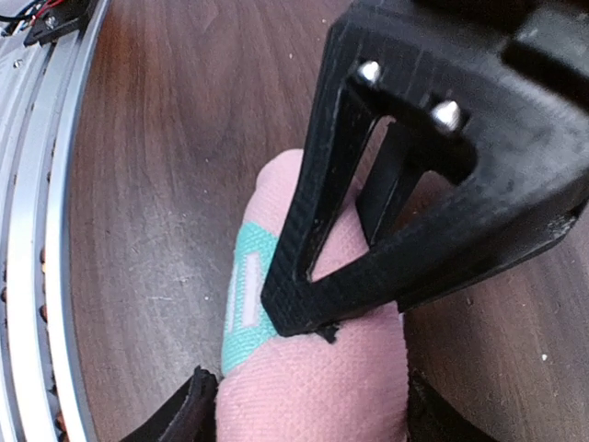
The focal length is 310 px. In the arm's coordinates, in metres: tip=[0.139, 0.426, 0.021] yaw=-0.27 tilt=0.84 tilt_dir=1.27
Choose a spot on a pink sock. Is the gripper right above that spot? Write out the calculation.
Pink sock: pixel (301, 389)
Where the gripper would land: (304, 386)
Offset right in the picture ≈ -0.002 m
Offset up in the picture ≈ 0.003 m
Picture right, in the arm's axes = (cos(yaw), sin(yaw)) = (cos(-0.27), sin(-0.27)) = (0.964, -0.267)
Picture up, in the arm's axes = (-sin(yaw), cos(yaw)) = (0.267, 0.964)
Move = offset right × picture right + offset up × picture up = -0.002 × (0.964, -0.267) + 0.003 × (0.267, 0.964) = (-0.001, 0.003) m
Target = tip + move = (0.139, 0.426) + (-0.001, 0.003) = (0.138, 0.429) m
Length of the move = √((-0.001)² + 0.003²) = 0.003 m
Lined up (within 0.02 m)? 0.003 < 0.02, so yes
